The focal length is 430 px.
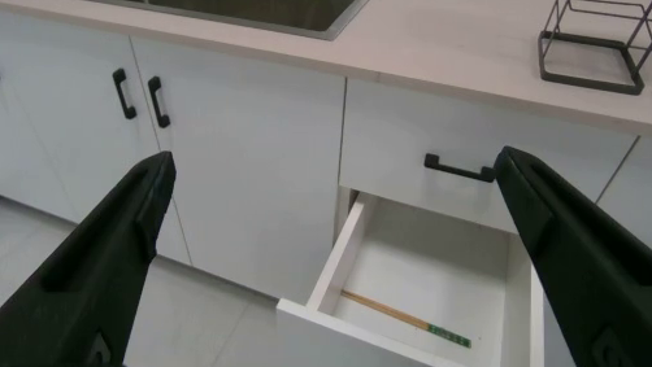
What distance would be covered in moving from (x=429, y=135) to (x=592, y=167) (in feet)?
0.715

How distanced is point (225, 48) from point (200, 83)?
0.103 metres

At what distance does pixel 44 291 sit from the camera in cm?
7.6

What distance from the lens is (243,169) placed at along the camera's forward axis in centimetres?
81.2

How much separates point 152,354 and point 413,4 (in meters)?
0.992

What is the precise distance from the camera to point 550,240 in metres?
0.108

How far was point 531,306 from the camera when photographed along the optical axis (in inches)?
25.38

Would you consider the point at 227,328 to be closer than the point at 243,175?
No

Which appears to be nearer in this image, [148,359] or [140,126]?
[140,126]

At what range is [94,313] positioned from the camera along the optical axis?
0.076m

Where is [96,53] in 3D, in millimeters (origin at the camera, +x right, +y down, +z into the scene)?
(-418, -237, 759)

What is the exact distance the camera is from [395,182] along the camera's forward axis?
2.332 feet

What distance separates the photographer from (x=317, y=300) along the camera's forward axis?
63.5cm

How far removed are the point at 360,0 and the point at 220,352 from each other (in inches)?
34.07

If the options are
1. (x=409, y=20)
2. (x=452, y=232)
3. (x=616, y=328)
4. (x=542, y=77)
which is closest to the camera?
(x=616, y=328)

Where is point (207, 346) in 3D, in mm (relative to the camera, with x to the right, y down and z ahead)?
(-299, 412, 1050)

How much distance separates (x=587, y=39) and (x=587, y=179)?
0.235 m

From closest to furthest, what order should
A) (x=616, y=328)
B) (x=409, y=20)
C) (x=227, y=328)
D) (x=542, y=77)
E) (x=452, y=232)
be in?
1. (x=616, y=328)
2. (x=542, y=77)
3. (x=409, y=20)
4. (x=452, y=232)
5. (x=227, y=328)

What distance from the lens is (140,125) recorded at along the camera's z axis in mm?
836

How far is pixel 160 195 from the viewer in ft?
0.382

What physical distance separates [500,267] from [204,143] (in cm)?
63.0

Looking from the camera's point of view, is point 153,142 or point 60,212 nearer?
point 153,142

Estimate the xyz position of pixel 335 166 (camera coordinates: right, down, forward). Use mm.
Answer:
(16, -28, 734)
